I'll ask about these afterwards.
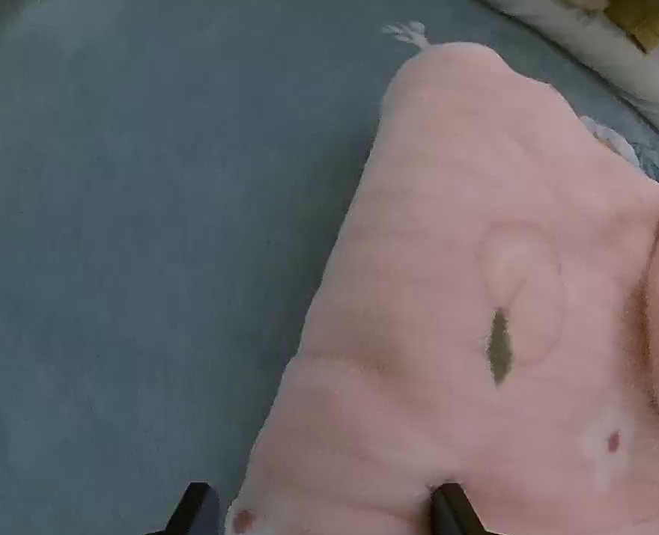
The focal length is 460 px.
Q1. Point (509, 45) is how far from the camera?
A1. I'd say 327 mm.

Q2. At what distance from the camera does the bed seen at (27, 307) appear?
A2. It's roughly 157 mm from the lens.

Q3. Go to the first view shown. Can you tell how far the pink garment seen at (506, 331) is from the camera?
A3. Somewhere near 149 mm.

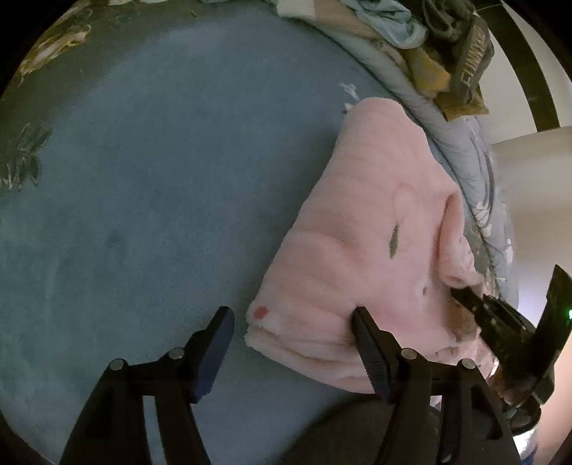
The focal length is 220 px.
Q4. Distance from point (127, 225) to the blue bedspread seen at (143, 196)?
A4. approx 25 mm

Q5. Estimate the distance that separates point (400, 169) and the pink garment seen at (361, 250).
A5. ~78 mm

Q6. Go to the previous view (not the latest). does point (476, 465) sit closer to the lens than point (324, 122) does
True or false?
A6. true

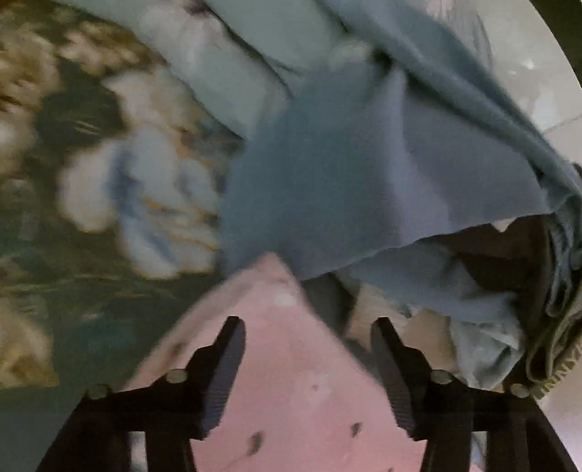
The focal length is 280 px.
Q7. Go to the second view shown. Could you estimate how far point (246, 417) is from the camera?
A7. Looks like 154 mm.

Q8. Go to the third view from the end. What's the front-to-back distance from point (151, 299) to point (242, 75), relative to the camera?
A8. Around 55 mm deeper.

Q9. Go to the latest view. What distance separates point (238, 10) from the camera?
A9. 171 mm or so.

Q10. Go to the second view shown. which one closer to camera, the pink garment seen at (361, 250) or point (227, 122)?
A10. The pink garment seen at (361, 250) is closest.

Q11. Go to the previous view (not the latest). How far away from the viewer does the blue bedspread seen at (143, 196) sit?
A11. Close to 137 mm.

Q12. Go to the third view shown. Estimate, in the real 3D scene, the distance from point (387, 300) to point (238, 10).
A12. Estimated: 279 mm.

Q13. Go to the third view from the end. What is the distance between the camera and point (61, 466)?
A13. About 139 mm.

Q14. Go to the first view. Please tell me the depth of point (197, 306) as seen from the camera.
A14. 179 mm.

